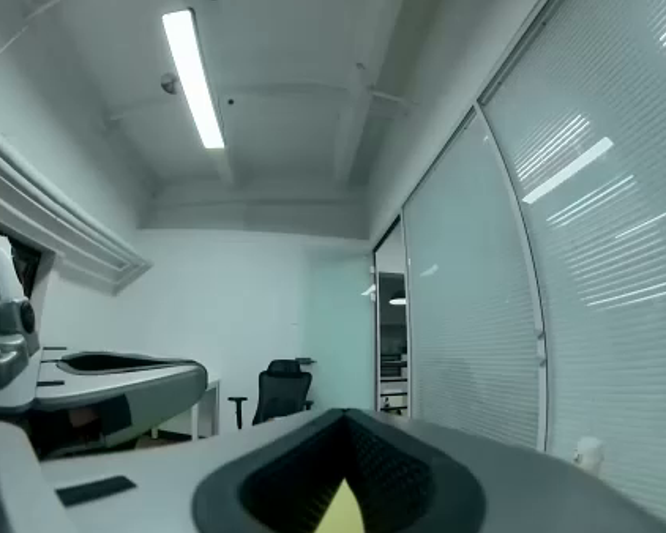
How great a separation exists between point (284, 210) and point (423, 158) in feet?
6.09

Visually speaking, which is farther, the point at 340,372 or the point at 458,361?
the point at 340,372

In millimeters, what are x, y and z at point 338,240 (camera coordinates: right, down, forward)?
(69, -331, 2982)

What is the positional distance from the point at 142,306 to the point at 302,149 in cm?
269.0

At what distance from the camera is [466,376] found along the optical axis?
3.372 ft

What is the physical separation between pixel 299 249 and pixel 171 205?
1851mm

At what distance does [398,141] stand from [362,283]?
1641 millimetres

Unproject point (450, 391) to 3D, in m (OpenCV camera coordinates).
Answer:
(0.666, 0.703, 1.130)

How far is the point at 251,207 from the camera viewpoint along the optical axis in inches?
117.31

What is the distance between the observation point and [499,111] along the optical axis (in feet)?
2.96

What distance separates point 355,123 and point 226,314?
8.235ft

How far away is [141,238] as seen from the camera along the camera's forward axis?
2567 mm

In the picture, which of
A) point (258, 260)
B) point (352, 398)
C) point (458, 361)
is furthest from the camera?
point (258, 260)

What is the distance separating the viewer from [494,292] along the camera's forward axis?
0.93m

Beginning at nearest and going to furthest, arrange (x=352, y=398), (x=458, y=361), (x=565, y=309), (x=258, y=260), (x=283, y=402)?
1. (x=565, y=309)
2. (x=458, y=361)
3. (x=283, y=402)
4. (x=352, y=398)
5. (x=258, y=260)

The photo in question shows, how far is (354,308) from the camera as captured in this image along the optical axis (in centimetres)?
272.2

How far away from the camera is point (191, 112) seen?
67.84 inches

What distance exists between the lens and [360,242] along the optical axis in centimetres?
303.4

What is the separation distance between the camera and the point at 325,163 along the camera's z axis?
3118 mm

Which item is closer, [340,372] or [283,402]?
[283,402]

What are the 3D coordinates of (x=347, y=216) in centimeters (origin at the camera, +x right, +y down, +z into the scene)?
(19.8, -67.2, 316.1)

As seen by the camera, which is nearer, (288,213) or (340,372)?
(340,372)

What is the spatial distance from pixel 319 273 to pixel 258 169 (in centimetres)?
169.2
